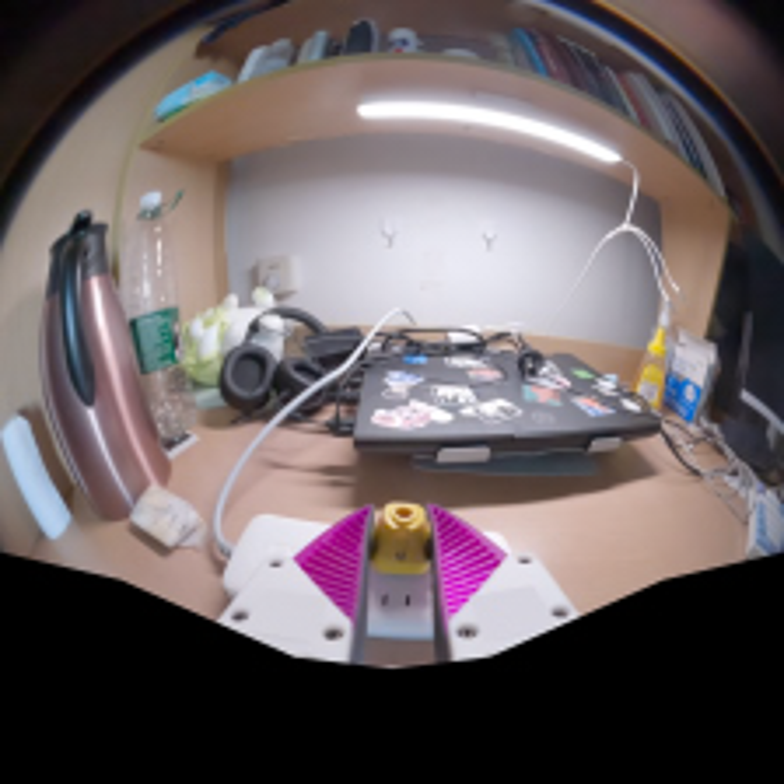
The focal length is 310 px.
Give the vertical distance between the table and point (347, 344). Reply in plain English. Point (347, 344) is 6.8 cm above the table.
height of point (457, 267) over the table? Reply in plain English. Point (457, 267) is 18.0 cm above the table.
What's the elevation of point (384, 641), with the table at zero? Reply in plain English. Relative to the table, the height of point (384, 641) is 0.0 cm.
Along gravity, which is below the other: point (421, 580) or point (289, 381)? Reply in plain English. The one that's lower is point (421, 580).
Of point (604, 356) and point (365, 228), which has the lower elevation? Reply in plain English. The one that's lower is point (604, 356).
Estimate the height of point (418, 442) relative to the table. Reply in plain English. Measured up from the table, point (418, 442) is at 5.6 cm.
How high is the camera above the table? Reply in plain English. The lens's height over the table is 19.4 cm.
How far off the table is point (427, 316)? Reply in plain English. Measured up from the table, point (427, 316) is at 6.5 cm.
